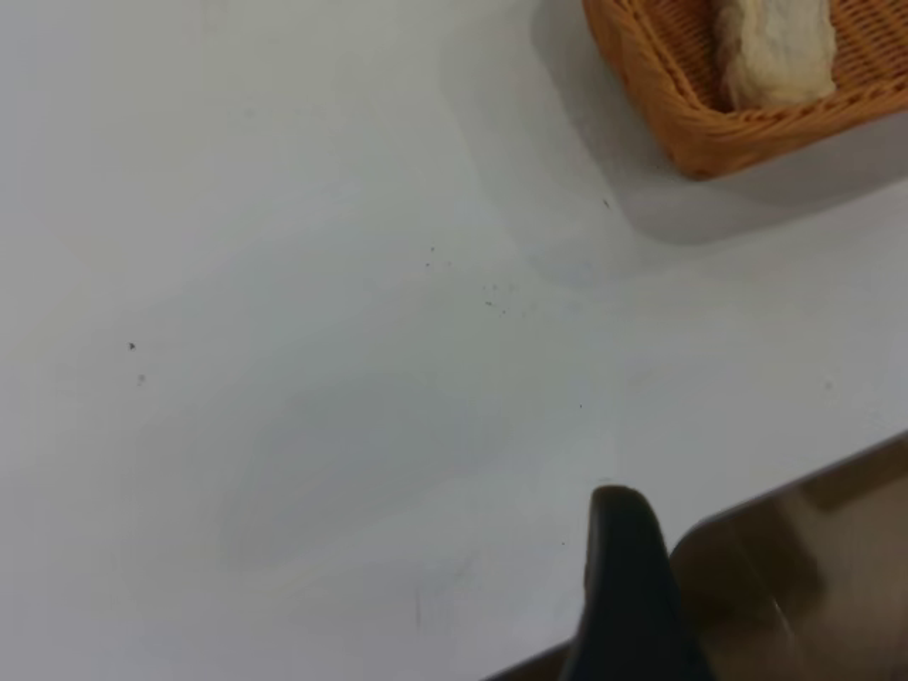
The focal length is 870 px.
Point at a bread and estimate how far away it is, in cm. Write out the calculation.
Position in the image: (773, 51)
Endpoints: (717, 55), (834, 55)
Apparent span = 834 - 717 = 117 px
Actual span ~ 6.2 cm
Depth = focal length * actual span / apparent span = 870 * 6.2 / 117 = 46.1 cm
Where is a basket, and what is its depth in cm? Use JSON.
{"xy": [667, 84], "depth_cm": 41.3}
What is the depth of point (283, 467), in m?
0.438
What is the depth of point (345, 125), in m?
0.525
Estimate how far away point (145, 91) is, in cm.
53.9
